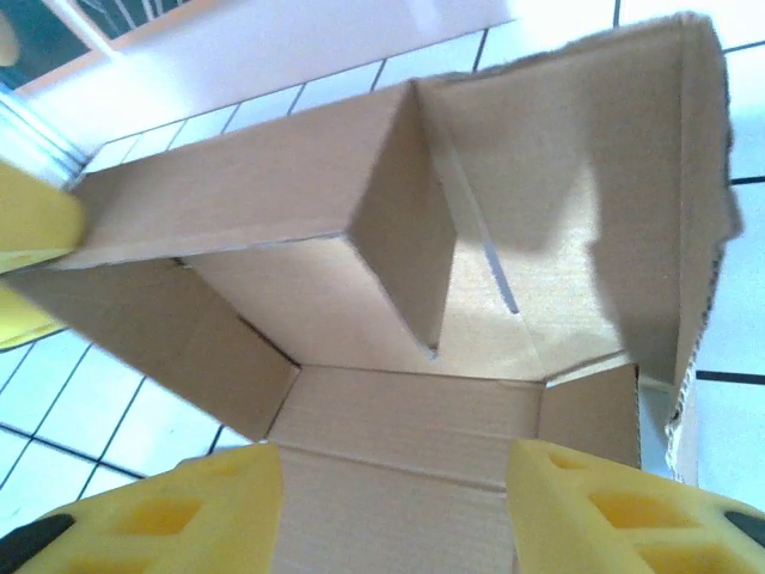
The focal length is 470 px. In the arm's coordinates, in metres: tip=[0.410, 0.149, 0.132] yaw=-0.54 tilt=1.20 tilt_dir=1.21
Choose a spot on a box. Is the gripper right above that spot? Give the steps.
Box: at (575, 162)
Going straight down, the gripper lands at: (529, 567)
Error right in the picture ≈ 0.052 m
Error up in the picture ≈ 0.065 m
Picture right, in the arm's axes = (cos(yaw), sin(yaw)) = (cos(-0.54), sin(-0.54)) = (0.858, -0.514)
Picture up, in the arm's axes = (-sin(yaw), cos(yaw)) = (0.514, 0.858)
Move = error right × picture right + error up × picture up = 0.052 × (0.858, -0.514) + 0.065 × (0.514, 0.858) = (0.078, 0.029) m
New position = tip + move = (0.410, 0.149) + (0.078, 0.029) = (0.488, 0.178) m
Length of the move = √(0.078² + 0.029²) = 0.083 m
Lined up (within 0.02 m)? 0.083 ≥ 0.02, so no
